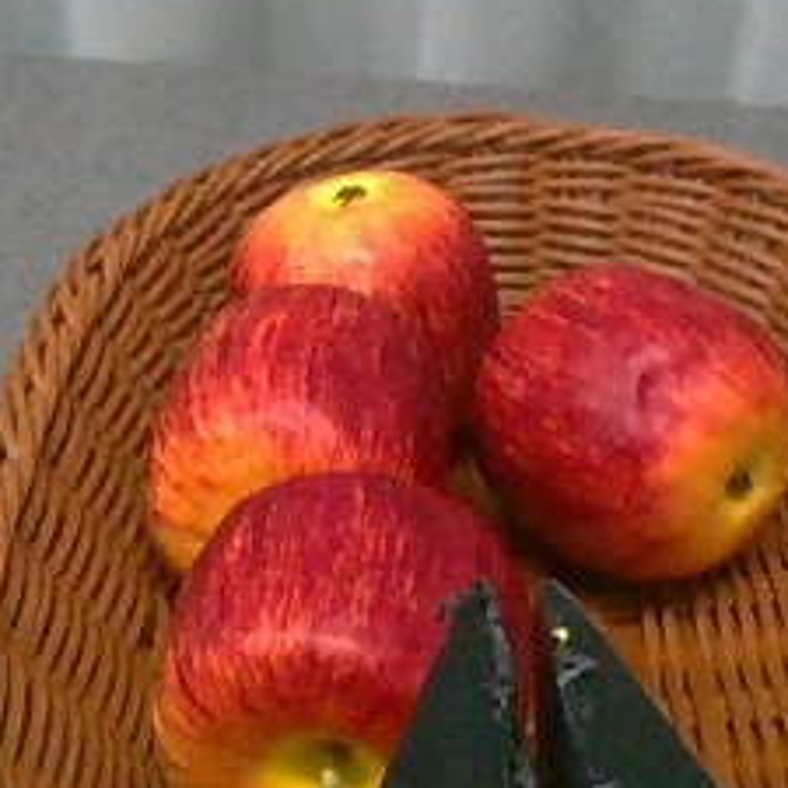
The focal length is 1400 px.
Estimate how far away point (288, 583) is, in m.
0.227
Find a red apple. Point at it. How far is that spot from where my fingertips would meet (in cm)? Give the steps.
Where the fingertips would meet: pixel (481, 606), depth ≈ 10.2 cm
Red apple: pixel (302, 379), depth ≈ 28.4 cm
Forward = object depth - fingertip depth = 28.4 - 10.2 = 18.2 cm
Right of the fingertips ≈ -2.0 cm
Down from the fingertips ≈ -0.7 cm
Distance = √(forward² + right² + down²) = √(18.2² + (-2.0)² + (-0.7)²) = 18.3 cm
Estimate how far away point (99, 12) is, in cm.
62.9
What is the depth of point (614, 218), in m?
0.419
